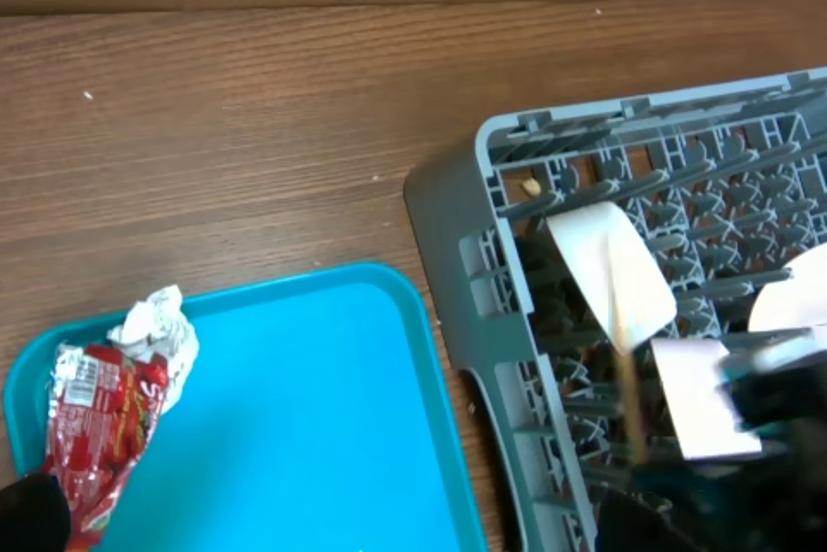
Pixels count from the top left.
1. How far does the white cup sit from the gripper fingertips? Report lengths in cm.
36.2
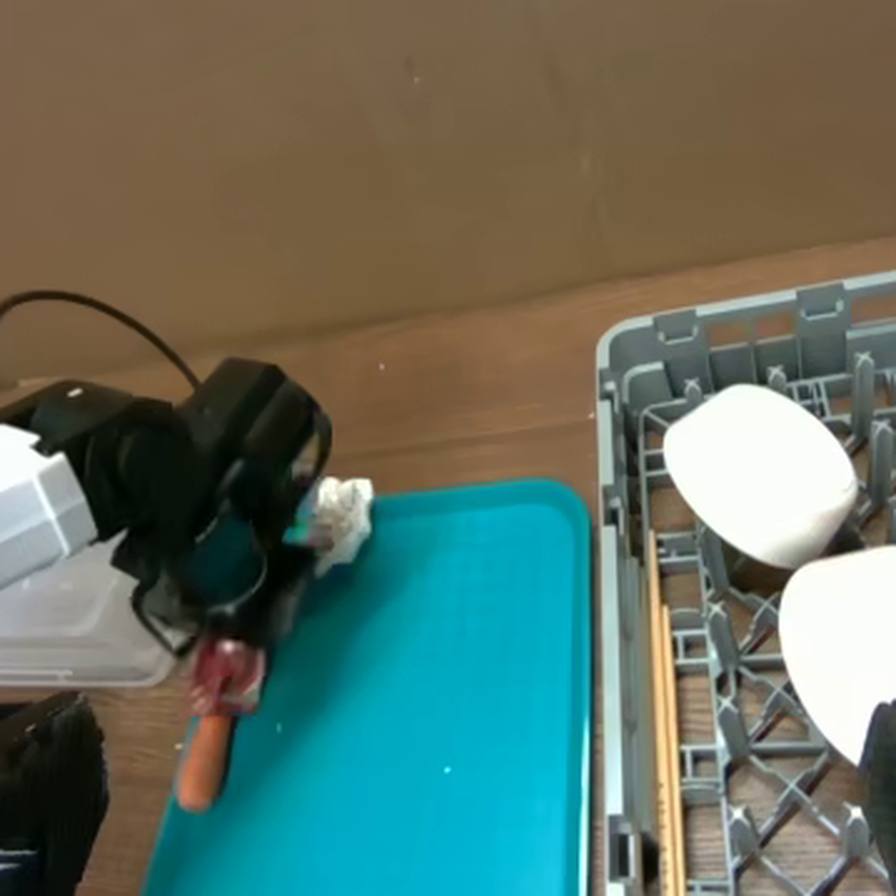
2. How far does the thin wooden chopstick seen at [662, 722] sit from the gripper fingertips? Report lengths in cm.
42.1
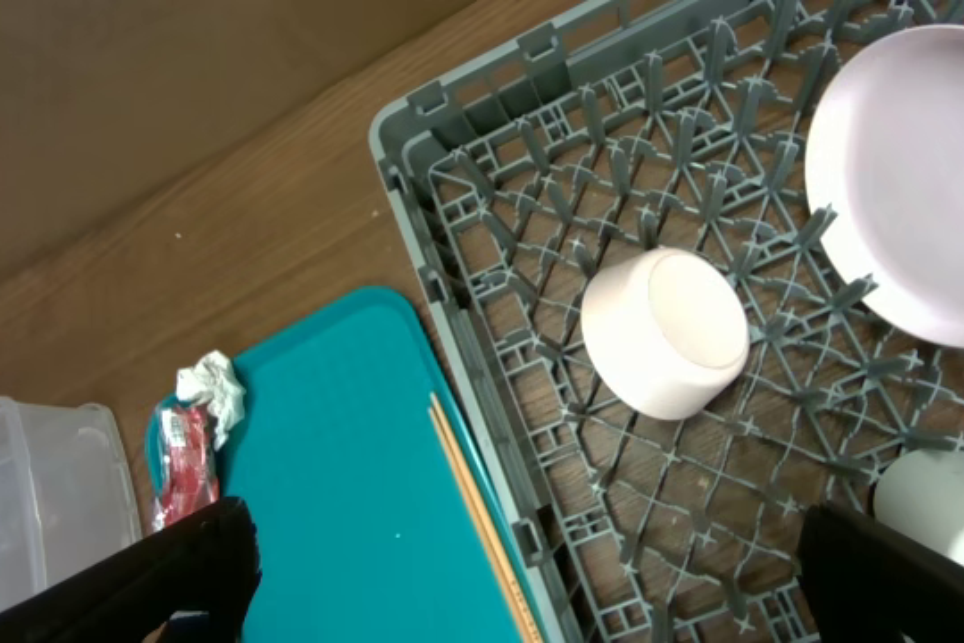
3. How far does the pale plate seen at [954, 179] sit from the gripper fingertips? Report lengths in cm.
35.6
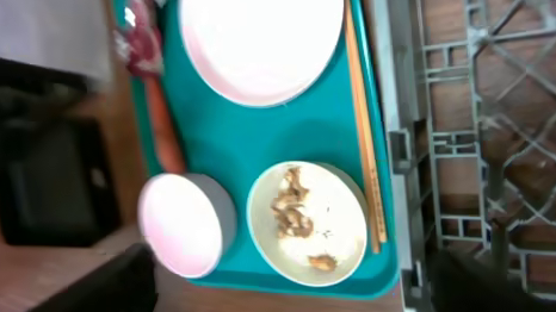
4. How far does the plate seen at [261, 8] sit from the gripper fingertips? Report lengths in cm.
33.9
